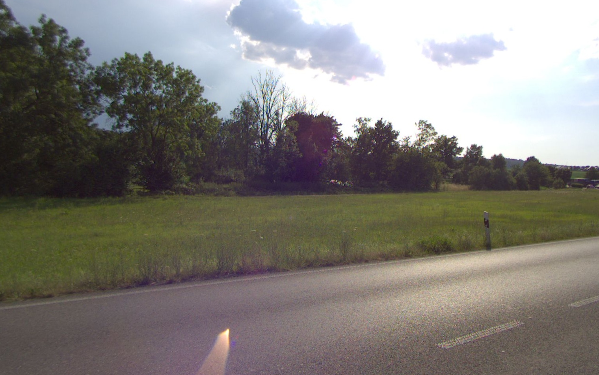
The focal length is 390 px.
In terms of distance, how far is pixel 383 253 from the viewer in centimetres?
933

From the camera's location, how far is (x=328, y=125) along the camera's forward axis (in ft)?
212

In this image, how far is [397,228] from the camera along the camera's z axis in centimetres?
1716

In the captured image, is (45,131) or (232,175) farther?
(232,175)

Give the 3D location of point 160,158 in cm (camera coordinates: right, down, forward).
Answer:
(-1460, -294, 4099)

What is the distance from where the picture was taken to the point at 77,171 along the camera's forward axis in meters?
32.5

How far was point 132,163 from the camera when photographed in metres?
36.8

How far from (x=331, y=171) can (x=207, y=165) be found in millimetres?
17970

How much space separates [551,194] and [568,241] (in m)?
43.0

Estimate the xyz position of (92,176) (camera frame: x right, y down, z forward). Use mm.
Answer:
(-17744, -917, 33579)

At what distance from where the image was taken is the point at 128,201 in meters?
28.2

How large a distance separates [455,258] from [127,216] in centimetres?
1697

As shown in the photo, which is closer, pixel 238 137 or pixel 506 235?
pixel 506 235

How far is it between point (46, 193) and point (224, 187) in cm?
1725

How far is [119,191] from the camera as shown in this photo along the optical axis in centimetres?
3569

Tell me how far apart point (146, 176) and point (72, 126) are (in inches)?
354

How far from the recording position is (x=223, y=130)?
62.0 m

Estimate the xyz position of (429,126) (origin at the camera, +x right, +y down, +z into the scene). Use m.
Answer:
(26.12, -11.69, 77.52)

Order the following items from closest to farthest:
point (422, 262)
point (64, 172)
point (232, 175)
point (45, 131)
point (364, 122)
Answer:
point (422, 262)
point (64, 172)
point (45, 131)
point (232, 175)
point (364, 122)

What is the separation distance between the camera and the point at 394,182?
68.1 m

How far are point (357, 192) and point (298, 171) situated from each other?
1129 centimetres

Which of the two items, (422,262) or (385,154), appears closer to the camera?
(422,262)

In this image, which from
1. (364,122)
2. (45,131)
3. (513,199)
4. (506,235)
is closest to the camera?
(506,235)
